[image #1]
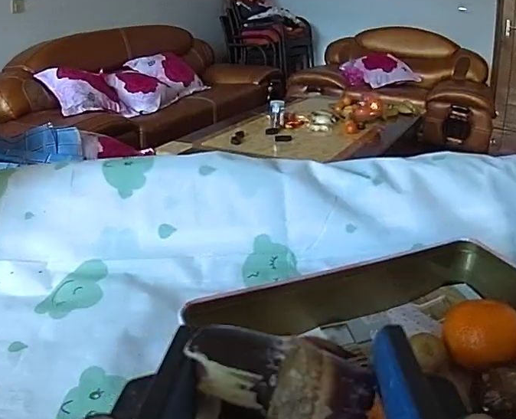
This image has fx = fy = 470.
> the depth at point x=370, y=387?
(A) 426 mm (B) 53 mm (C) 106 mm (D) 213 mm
C
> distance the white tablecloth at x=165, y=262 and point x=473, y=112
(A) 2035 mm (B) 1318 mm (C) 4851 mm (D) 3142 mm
D
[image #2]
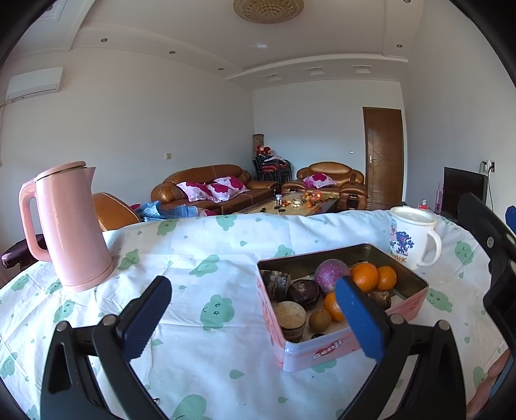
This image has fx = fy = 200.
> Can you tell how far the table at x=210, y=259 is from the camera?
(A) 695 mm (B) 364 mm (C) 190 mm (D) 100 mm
B
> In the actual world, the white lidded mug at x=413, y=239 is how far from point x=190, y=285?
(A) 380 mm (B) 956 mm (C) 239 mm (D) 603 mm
A
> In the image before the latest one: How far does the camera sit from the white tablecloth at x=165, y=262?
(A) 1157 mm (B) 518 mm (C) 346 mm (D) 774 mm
C
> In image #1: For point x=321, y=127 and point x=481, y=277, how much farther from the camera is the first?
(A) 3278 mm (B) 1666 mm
B
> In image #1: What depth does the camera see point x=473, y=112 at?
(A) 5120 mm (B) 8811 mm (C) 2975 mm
C
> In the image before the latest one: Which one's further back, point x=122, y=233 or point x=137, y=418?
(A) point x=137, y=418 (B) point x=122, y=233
B
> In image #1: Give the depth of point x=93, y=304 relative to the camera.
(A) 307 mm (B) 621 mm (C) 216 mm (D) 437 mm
A
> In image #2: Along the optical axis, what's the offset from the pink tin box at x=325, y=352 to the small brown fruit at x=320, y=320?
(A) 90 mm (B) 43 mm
B
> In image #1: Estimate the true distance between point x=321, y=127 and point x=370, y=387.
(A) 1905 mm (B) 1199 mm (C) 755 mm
A
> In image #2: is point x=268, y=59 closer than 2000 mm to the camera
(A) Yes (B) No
B
